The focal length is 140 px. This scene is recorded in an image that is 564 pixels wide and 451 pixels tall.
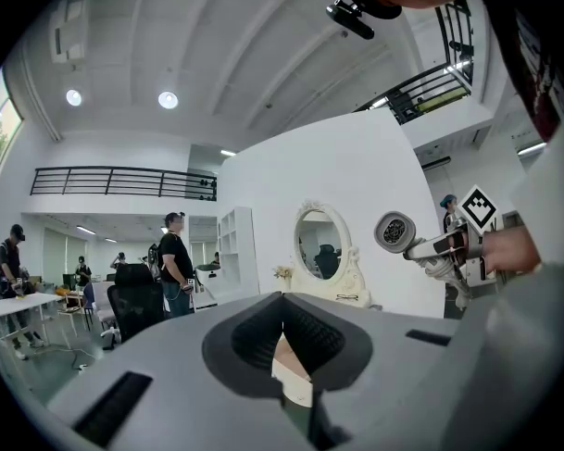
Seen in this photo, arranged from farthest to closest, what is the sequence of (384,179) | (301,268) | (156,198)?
(156,198)
(301,268)
(384,179)

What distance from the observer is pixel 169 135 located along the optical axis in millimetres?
3184

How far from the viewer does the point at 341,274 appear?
0.904 meters

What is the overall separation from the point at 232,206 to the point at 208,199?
170.4 centimetres

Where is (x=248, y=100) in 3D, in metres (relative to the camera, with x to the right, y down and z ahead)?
(-1.114, -4.291, 3.770)

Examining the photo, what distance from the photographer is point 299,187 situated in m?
1.285

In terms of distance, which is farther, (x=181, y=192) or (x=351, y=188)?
(x=181, y=192)

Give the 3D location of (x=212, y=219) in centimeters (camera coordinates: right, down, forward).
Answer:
(-212.5, -17.2, 401.2)

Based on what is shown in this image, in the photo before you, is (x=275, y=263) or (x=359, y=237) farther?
(x=275, y=263)

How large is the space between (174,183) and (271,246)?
3592mm

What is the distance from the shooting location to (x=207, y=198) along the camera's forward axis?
12.504ft

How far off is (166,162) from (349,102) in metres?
6.285

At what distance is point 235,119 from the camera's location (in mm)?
4397

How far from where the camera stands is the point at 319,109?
4276 millimetres

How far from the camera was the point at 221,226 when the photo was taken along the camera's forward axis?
7.594 feet

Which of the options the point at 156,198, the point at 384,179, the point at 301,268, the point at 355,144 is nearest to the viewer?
the point at 384,179

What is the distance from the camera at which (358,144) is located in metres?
0.845

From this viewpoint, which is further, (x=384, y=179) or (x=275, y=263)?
(x=275, y=263)

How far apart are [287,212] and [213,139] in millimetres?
4507

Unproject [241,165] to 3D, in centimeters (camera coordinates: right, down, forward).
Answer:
(-75.2, -112.2, 242.1)

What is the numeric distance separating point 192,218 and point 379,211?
406.6 cm

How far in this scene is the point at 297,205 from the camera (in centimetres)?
129.4

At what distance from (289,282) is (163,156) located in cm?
479.8
